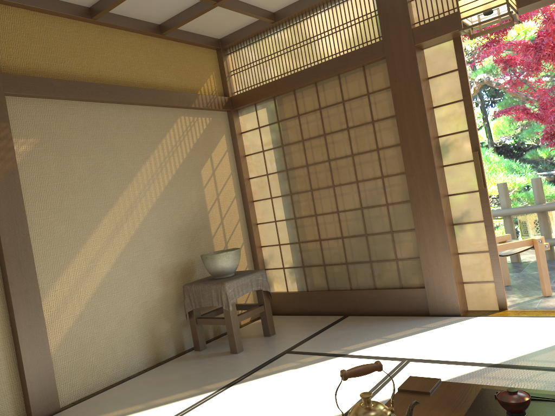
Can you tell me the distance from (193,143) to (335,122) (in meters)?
1.40

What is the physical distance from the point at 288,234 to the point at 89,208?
2009 mm

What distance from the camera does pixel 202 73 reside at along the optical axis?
4.96m

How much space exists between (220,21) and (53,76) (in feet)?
5.65

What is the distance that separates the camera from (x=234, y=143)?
5.16 meters

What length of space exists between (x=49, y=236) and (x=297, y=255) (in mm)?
2377

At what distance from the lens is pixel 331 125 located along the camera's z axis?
4531 mm

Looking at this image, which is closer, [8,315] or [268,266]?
[8,315]

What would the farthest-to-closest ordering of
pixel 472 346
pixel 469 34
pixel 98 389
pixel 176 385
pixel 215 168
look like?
pixel 215 168, pixel 98 389, pixel 176 385, pixel 472 346, pixel 469 34

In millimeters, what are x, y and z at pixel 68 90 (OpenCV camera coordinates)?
(-1602, -901, 3675)

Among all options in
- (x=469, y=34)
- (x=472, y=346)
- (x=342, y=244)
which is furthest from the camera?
(x=342, y=244)

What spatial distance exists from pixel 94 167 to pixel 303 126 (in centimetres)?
199

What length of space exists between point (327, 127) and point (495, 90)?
610cm

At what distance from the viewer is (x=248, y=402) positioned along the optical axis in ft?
9.45

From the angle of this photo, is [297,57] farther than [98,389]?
Yes

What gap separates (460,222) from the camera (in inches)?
158

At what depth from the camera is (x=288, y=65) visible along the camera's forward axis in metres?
4.74

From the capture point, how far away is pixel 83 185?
3.75 meters

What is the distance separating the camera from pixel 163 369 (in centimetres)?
384

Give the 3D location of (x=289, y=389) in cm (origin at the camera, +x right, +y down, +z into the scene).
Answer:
(8, 112, 297)

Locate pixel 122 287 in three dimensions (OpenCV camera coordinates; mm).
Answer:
(-1256, 649, 3900)

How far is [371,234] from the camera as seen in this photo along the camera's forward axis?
4394 mm
